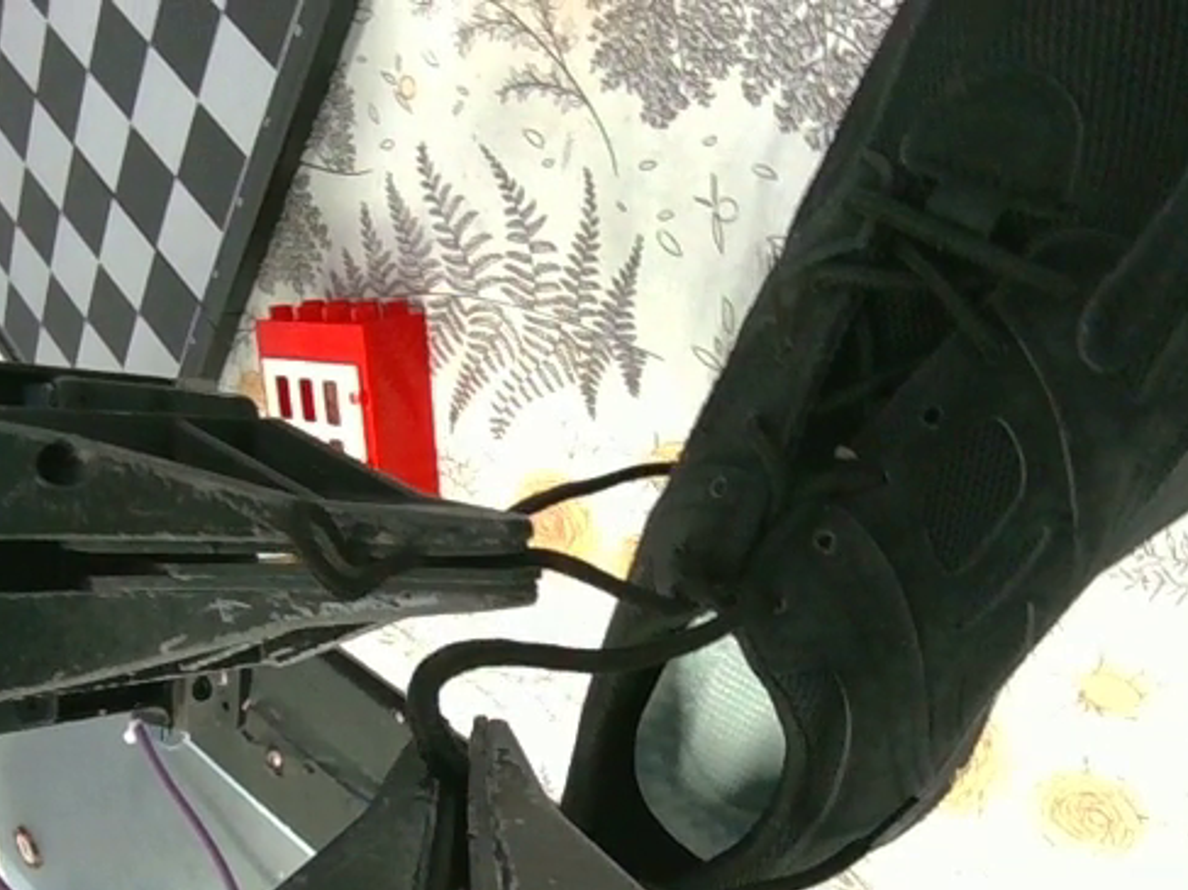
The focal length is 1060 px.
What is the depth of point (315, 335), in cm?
38.8
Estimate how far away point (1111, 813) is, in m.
0.279
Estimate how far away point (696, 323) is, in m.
0.317
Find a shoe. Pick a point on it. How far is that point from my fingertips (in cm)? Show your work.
Where the fingertips would meet: pixel (465, 727), depth: about 14.9 cm
Shoe: pixel (1103, 218), depth: about 18.1 cm
Ahead = object depth - fingertip depth = 18.1 - 14.9 = 3.2 cm
Right of the fingertips: about 11.0 cm
Down from the fingertips: about -8.4 cm
Distance = sqrt(ahead^2 + right^2 + down^2) = sqrt(3.2^2 + 11.0^2 + (-8.4)^2) = 14.2 cm
